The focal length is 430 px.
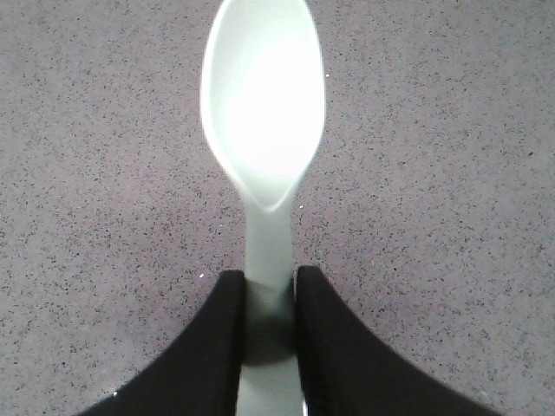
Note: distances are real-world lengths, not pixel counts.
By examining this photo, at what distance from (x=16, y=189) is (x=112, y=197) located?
0.282ft

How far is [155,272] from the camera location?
0.372m

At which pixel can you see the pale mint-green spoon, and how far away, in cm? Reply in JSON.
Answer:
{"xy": [262, 113], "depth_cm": 11.1}

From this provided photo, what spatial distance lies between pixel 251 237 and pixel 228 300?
0.023 meters

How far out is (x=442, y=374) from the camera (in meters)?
0.354

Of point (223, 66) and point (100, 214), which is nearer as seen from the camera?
point (223, 66)

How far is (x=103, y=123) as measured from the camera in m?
0.419

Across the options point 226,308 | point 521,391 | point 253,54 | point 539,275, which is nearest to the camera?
point 226,308

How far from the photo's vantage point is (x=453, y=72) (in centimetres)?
45.5

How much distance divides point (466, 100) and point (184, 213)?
30.7cm

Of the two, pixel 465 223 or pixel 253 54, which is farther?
pixel 465 223

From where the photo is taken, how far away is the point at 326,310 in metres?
0.093

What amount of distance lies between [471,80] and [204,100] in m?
0.414

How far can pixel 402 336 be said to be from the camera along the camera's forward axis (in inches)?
14.27

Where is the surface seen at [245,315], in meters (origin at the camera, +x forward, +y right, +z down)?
(0.110, -0.006, 0.032)

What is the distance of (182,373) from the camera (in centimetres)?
7.0

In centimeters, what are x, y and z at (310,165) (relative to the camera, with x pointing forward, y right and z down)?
(41.3, 4.1, -2.3)

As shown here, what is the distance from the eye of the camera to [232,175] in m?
0.116
